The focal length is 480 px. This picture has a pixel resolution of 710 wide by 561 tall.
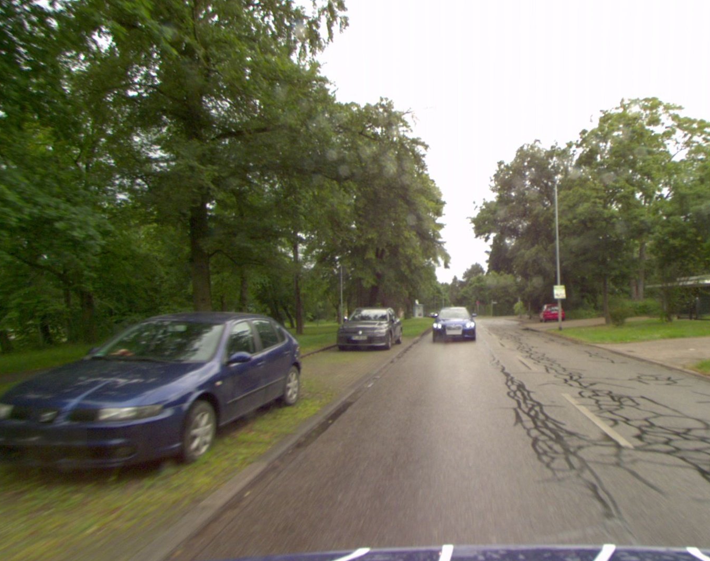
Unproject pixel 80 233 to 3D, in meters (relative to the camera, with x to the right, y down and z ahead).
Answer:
(-5.03, -0.86, 10.43)

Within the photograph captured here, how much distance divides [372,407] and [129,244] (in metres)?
22.8

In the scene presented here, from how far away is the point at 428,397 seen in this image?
8254 millimetres

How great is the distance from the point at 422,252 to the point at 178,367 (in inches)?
1090

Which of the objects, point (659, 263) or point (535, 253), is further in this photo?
point (535, 253)

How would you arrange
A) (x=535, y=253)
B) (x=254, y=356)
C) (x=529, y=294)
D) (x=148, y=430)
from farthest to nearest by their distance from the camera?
(x=529, y=294) → (x=535, y=253) → (x=254, y=356) → (x=148, y=430)

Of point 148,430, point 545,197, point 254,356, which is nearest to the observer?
point 148,430

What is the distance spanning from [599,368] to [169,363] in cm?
954

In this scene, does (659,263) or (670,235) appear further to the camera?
(659,263)

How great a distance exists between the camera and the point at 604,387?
27.9 ft

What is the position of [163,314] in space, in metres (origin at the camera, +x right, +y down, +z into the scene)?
(-15.32, 2.97, 44.05)

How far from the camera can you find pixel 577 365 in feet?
37.8

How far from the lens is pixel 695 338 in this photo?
1639 cm

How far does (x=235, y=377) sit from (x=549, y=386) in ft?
19.3

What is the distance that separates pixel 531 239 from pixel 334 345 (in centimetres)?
2651

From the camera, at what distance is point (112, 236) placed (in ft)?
37.4

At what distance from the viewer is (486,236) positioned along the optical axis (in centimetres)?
4346

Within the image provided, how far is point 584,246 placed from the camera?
25303 mm

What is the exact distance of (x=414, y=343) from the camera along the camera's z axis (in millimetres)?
19731

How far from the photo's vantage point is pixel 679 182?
19393 mm

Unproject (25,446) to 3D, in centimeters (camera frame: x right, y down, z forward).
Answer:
(-260, 138, 445)

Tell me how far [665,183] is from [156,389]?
24274mm

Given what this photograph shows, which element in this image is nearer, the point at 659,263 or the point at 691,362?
the point at 691,362
